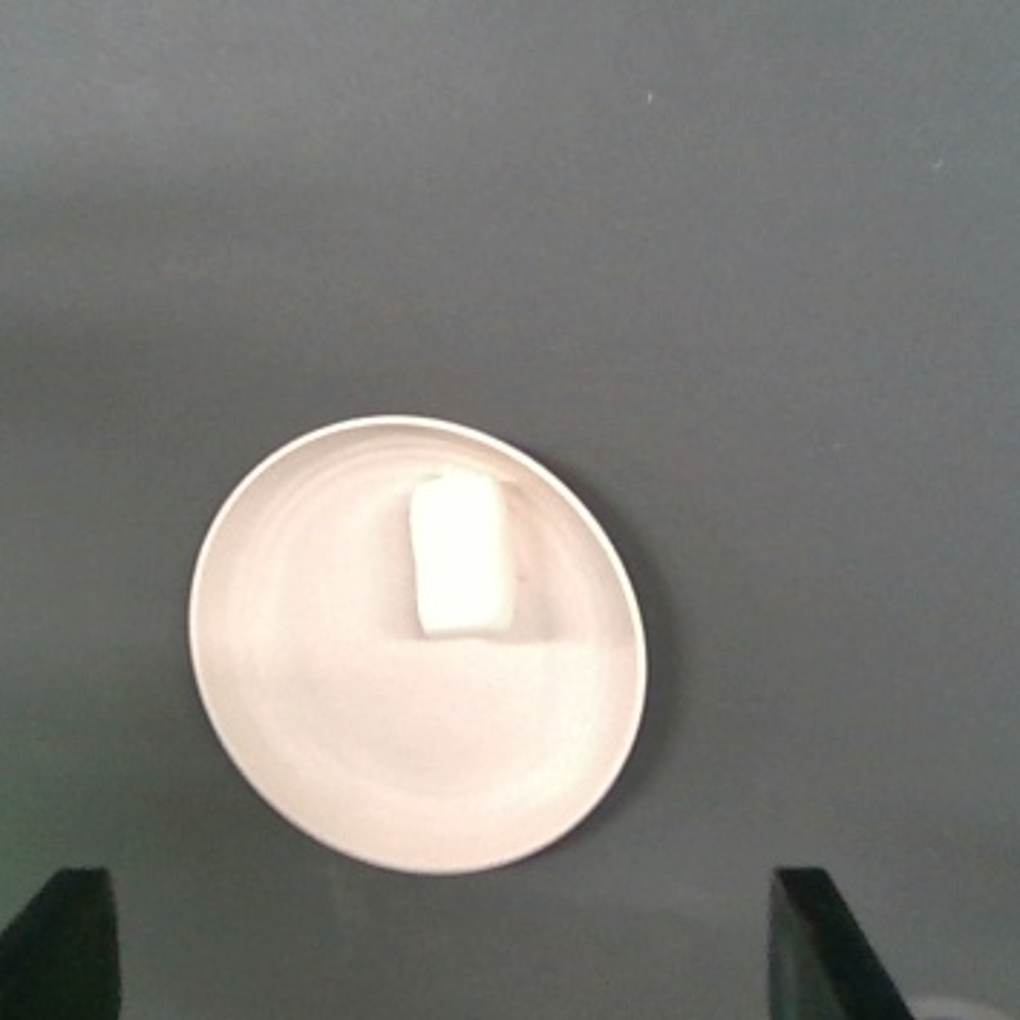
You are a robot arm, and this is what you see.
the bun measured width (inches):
1.5
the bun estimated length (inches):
2.6
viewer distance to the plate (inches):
19.4
